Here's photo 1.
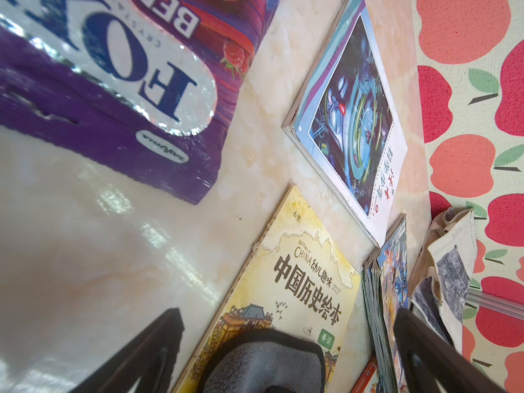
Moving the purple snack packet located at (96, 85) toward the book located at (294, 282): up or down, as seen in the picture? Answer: Down
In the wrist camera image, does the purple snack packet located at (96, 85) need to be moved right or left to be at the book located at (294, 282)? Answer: Right
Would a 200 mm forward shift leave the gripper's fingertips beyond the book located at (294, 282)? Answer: Yes
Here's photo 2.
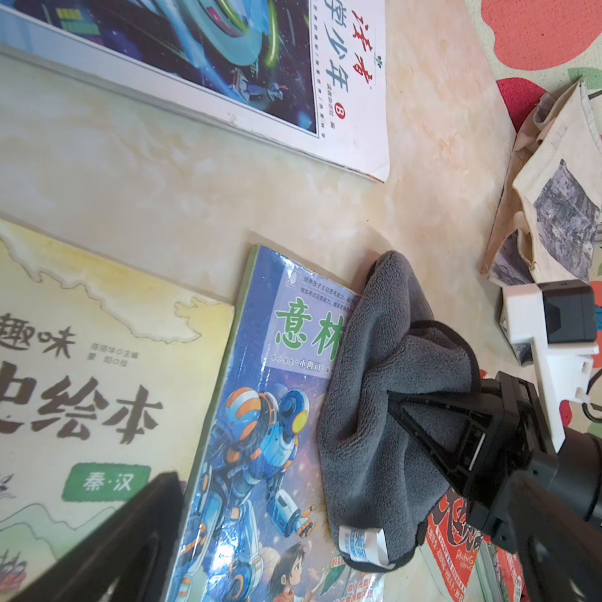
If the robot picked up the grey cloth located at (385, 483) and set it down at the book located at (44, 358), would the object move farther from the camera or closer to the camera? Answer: Closer
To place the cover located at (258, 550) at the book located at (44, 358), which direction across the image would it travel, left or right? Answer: Left
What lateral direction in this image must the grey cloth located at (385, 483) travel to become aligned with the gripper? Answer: Left
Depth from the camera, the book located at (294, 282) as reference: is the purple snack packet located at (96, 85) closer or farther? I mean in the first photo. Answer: Closer
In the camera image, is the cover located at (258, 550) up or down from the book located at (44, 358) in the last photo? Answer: Down
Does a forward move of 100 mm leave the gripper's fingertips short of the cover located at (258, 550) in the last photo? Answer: No
